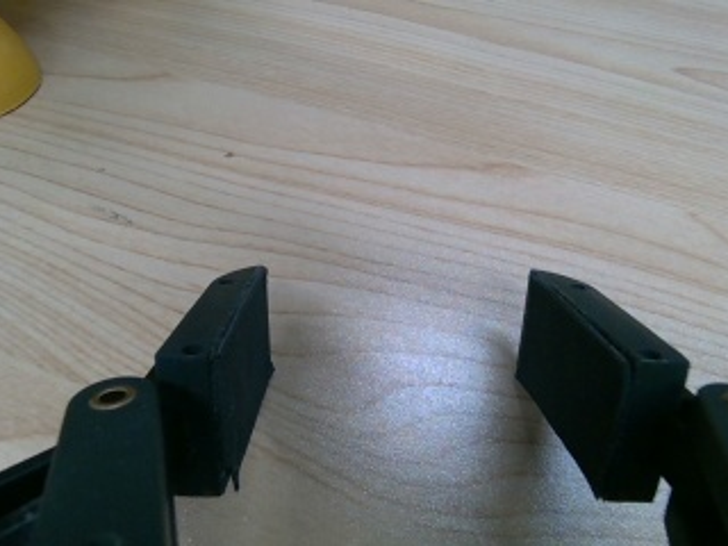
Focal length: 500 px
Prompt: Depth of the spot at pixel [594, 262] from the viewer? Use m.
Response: 0.124

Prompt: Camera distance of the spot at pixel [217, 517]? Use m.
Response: 0.093

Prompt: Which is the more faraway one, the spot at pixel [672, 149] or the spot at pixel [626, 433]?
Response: spot at pixel [672, 149]

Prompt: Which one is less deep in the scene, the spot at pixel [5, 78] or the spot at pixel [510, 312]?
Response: spot at pixel [510, 312]

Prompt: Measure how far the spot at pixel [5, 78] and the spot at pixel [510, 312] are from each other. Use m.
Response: 0.157

